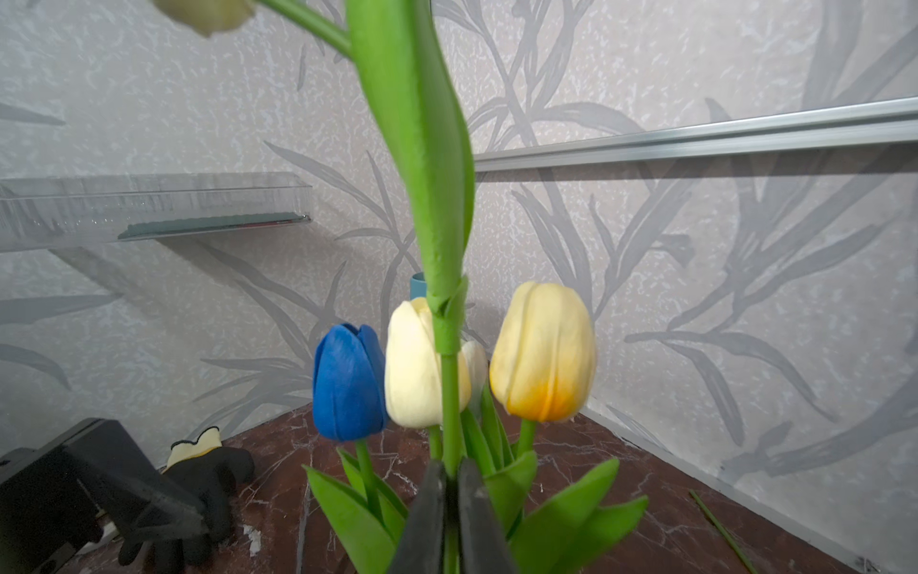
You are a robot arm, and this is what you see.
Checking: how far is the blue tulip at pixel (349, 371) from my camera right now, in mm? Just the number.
124
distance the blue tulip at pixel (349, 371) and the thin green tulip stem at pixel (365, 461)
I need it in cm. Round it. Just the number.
5
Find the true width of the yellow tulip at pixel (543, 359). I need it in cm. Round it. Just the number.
3
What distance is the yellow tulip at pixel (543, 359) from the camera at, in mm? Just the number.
101
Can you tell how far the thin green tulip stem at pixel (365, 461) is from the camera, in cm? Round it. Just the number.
15
